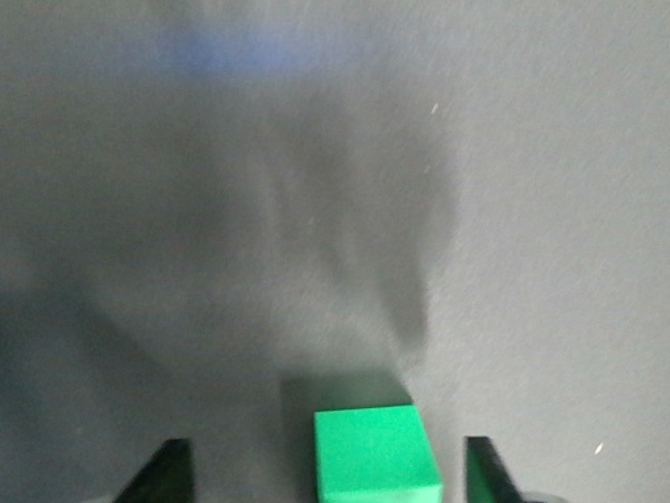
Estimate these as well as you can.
I'm trying to figure out if the point at (286, 84) or the point at (469, 400) is closer to the camera. Which? -> the point at (286, 84)
In terms of depth, which comes first from the camera: the point at (356, 402) or the point at (621, 83)? -> the point at (621, 83)
Tell me how far into the scene the point at (463, 115) sits, measured from the camera. Give it in cm. -> 13.1 cm
Could you estimate how far the point at (665, 116) is from the camera? Give it in cm. -> 13.7 cm
How far away does the point at (0, 211) sit from the point where this was shot? Give it in cm. -> 12.8 cm
